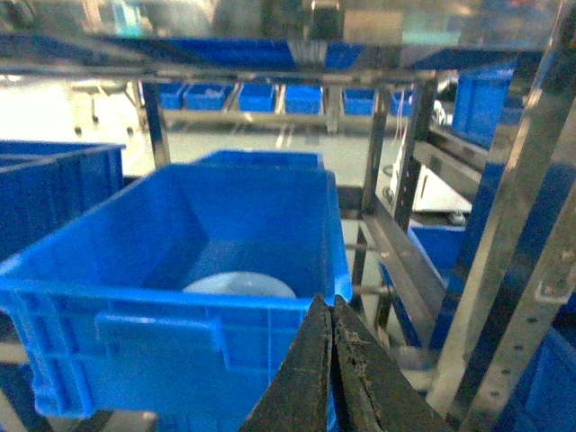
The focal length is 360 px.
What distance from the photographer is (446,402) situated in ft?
1.684

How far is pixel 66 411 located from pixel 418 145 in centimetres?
94.4

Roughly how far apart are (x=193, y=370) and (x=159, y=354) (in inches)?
1.33

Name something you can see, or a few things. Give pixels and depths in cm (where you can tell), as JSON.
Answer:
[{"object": "blue tray", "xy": [261, 202]}, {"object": "crate", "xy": [486, 108], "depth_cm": 94.3}]

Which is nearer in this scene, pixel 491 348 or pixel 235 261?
pixel 491 348

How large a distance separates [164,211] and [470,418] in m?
0.620

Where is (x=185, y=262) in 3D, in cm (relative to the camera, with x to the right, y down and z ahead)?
(-20.6, 7.2, 69.1)

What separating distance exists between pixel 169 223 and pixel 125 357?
0.399 meters

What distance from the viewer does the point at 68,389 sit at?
36.0 cm

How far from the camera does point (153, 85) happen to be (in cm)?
103.6

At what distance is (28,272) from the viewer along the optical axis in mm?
355

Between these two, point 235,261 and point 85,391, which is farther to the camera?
point 235,261

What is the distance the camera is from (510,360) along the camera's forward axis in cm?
49.7

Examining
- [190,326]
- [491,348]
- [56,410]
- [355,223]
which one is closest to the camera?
[190,326]

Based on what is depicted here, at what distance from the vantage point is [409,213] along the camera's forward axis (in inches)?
43.75

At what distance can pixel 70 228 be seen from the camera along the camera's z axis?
422mm

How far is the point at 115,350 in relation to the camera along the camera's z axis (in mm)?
328

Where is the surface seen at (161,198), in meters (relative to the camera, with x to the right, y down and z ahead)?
(-0.244, -0.048, 0.667)
